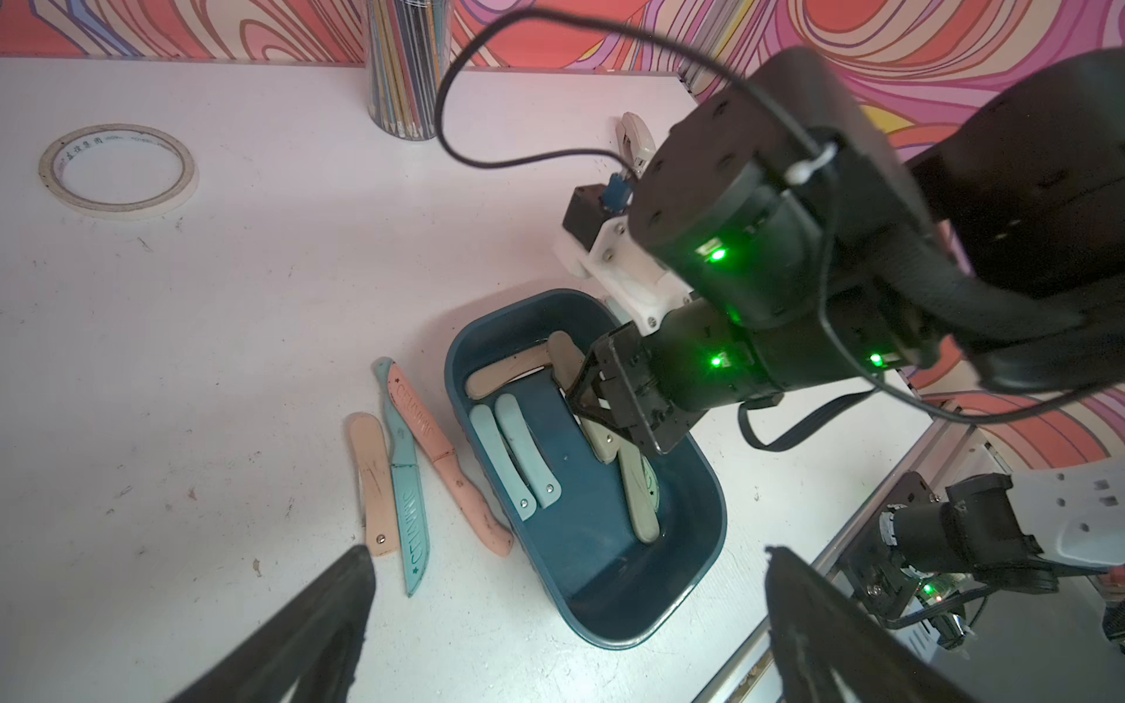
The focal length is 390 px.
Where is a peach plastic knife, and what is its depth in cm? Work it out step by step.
Location: (431, 440)
Endpoints: (388, 374), (507, 554)
Size in pixels = √((507 − 388)² + (554 − 374)²) = 216 px
Physical size ≈ 16.1 cm
Distance = focal length × physical size ÷ size in pixels = 390 × 16.1 ÷ 216 = 29.1 cm
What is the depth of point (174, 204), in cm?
32.8
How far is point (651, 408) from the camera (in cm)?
21.0
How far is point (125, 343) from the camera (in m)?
0.278
